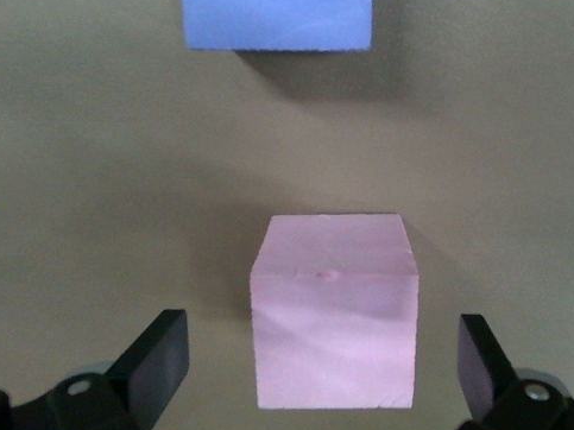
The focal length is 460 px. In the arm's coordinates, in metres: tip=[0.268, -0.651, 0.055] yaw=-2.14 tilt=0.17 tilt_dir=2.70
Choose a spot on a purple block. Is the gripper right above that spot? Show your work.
Purple block: at (334, 336)
Going straight down, the gripper lands at: (324, 337)
Gap right in the image ≈ 0.003 m
Gap up in the image ≈ 0.002 m
Image right, in the arm's axes = (cos(yaw), sin(yaw)) = (cos(-2.14), sin(-2.14)) = (-0.539, -0.842)
Image up, in the arm's axes = (-sin(yaw), cos(yaw)) = (0.842, -0.539)
Move = gap right · image right + gap up · image up = 0.003 · (-0.539, -0.842) + 0.002 · (0.842, -0.539) = (0.000, -0.004) m
New position = tip + move = (0.268, -0.651) + (0.000, -0.004) = (0.268, -0.655) m
Distance to move = √(0.000² + (-0.004)²) = 0.004 m
Lined up (within 0.02 m)? 0.004 < 0.02, so yes
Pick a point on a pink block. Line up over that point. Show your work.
Pink block: at (335, 310)
Going straight down, the gripper lands at: (324, 337)
Gap right in the image ≈ 0.004 m
Gap up in the image ≈ 0.012 m
Image right, in the arm's axes = (cos(yaw), sin(yaw)) = (cos(-2.14), sin(-2.14)) = (-0.539, -0.842)
Image up, in the arm's axes = (-sin(yaw), cos(yaw)) = (0.842, -0.539)
Move = gap right · image right + gap up · image up = 0.004 · (-0.539, -0.842) + 0.012 · (0.842, -0.539) = (0.008, -0.010) m
New position = tip + move = (0.268, -0.651) + (0.008, -0.010) = (0.276, -0.661) m
Distance to move = √(0.008² + (-0.010)²) = 0.013 m
Lined up already (within 0.02 m)? 0.013 < 0.02, so yes
